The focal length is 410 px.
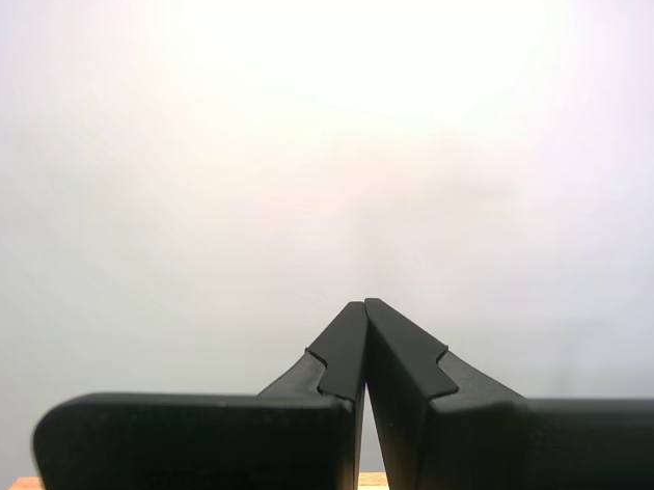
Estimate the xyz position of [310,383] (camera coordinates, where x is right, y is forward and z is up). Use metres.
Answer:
(-0.002, 0.062, -0.021)

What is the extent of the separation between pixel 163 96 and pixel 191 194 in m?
0.204

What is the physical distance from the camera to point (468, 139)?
86.7cm

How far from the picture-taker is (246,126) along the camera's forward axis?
32.94 inches

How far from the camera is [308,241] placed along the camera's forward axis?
908 mm

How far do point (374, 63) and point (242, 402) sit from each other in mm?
876

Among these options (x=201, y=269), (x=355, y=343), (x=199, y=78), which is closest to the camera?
(x=355, y=343)

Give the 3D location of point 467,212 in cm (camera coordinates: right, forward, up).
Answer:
(31.3, 90.9, 7.3)

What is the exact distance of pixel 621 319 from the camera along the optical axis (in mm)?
998

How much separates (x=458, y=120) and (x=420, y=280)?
0.361m

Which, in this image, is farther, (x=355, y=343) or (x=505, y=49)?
(x=505, y=49)

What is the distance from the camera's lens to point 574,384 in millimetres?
1045

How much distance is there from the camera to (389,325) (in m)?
0.087

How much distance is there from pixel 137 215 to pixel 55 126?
0.771 ft

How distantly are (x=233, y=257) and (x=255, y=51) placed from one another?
0.431 meters

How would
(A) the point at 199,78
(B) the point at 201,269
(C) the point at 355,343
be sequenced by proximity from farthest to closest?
(B) the point at 201,269 > (A) the point at 199,78 > (C) the point at 355,343

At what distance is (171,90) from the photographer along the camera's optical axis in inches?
31.93

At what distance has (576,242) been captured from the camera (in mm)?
940

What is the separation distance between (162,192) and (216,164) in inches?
5.17

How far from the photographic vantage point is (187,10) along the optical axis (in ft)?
2.542

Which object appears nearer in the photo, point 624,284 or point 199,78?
point 199,78

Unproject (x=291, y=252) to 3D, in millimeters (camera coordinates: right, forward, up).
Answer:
(-80, 913, -17)

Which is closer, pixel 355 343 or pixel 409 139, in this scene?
pixel 355 343
